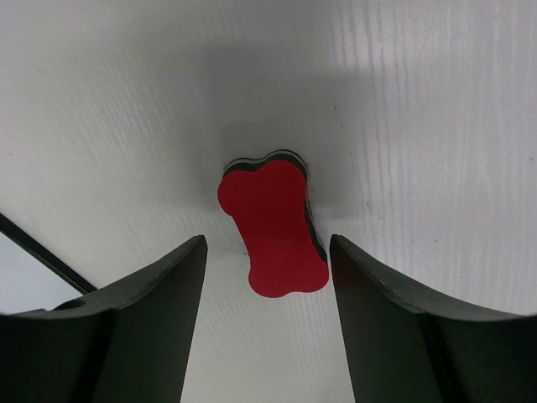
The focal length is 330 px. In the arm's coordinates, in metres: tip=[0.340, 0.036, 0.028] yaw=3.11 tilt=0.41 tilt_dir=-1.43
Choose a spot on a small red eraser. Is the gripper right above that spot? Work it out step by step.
Small red eraser: at (262, 192)
Going straight down, the gripper lands at: (266, 243)
Error right in the image ≈ -0.002 m
Error up in the image ≈ 0.026 m
Image right, in the arm's axes = (cos(yaw), sin(yaw)) = (cos(3.11), sin(3.11)) = (-1.000, 0.032)
Image up, in the arm's axes = (-sin(yaw), cos(yaw)) = (-0.032, -1.000)
Move = error right · image right + error up · image up = -0.002 · (-1.000, 0.032) + 0.026 · (-0.032, -1.000) = (0.001, -0.026) m
New position = tip + move = (0.340, 0.036) + (0.001, -0.026) = (0.341, 0.010) m
Distance to move = √(0.001² + (-0.026)²) = 0.026 m
Lined up (within 0.02 m)? 0.026 ≥ 0.02, so no
